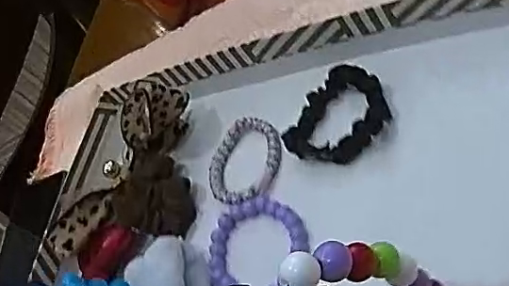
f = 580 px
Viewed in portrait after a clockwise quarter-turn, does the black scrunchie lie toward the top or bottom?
Bottom

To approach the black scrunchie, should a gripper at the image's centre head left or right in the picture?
Right

